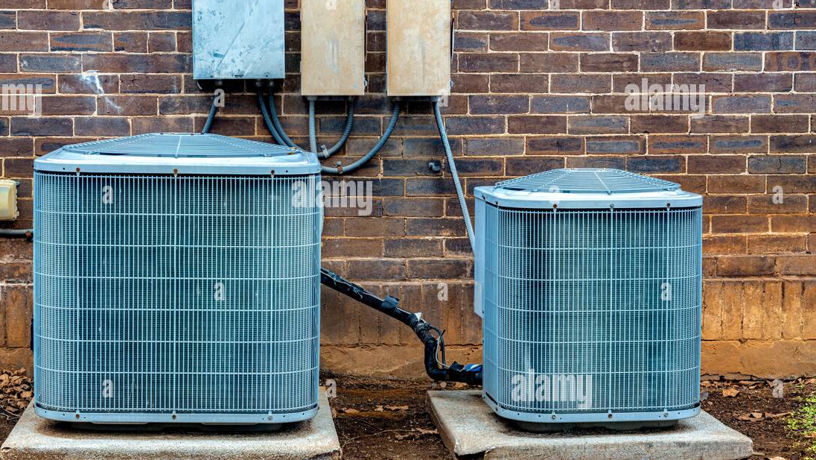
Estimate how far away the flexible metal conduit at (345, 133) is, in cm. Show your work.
Edges: (315, 100), (315, 153)
Real span ≈ 30.0 cm
Span in the image = 153 - 100 = 53 px
Focal length ≈ 1120 px
Depth = focal length × real span / span in the image = 1120 × 30.0 / 53 = 634.0 cm
